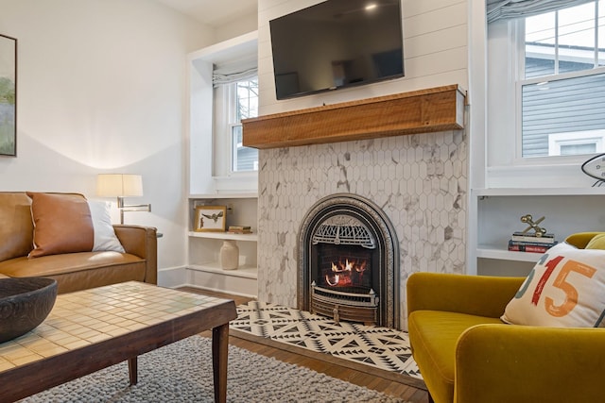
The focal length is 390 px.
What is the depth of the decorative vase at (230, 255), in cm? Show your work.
Edge pixels: (229, 240), (229, 270)
Real size ≈ 28.7 cm
Size in pixels = 270 - 240 = 30 px
Distance from the camera = focal length * real size / size in pixels = 390 * 28.7 / 30 = 373.1 cm
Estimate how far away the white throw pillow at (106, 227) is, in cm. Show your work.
Edge pixels: (103, 201), (108, 251)
Real size ≈ 35.9 cm
Size in pixels = sqrt((108 - 103)^2 + (251 - 201)^2) = 50 px
Distance from the camera = focal length * real size / size in pixels = 390 * 35.9 / 50 = 280.0 cm
